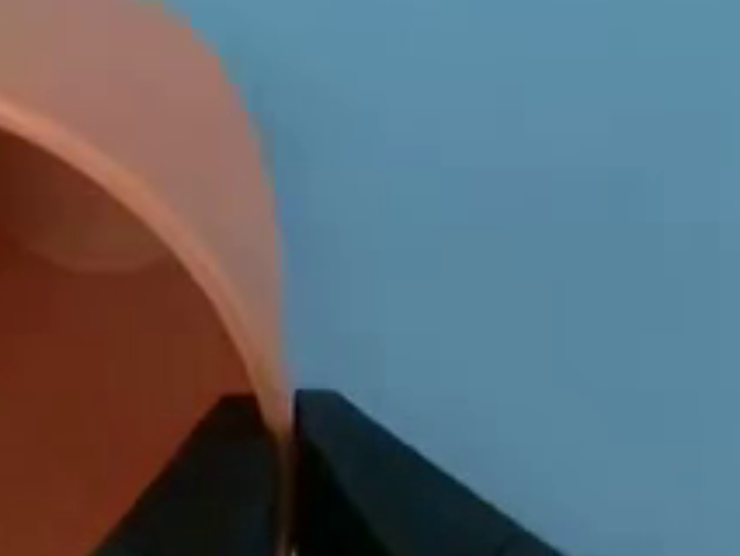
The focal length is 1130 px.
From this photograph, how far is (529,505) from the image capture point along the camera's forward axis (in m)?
0.244

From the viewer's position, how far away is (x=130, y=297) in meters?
0.177

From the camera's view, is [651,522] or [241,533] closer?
[241,533]

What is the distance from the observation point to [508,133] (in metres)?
0.237

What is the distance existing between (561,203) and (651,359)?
3.7cm

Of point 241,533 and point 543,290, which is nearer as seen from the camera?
point 241,533

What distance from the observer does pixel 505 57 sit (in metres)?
0.235

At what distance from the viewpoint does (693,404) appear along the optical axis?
245 millimetres

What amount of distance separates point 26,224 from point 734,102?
0.474 ft

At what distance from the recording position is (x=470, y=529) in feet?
0.258

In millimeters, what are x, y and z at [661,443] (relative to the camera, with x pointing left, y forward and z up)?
(-58, 245, -34)

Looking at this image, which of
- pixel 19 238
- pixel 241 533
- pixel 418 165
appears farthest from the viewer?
pixel 418 165

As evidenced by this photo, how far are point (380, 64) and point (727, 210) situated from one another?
0.076 meters

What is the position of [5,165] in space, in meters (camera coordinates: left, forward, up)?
(0.058, 0.174, 0.018)

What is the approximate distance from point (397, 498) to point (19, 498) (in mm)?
75

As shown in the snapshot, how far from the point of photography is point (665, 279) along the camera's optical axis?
24.2 cm

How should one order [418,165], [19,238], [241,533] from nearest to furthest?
[241,533] < [19,238] < [418,165]

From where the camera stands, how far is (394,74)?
234 mm

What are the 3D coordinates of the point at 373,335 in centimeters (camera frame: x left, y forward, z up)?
(0.0, 23.8, -1.2)

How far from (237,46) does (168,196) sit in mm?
147

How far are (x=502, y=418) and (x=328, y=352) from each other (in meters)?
0.038

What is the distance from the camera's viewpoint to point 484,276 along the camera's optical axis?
0.784 feet
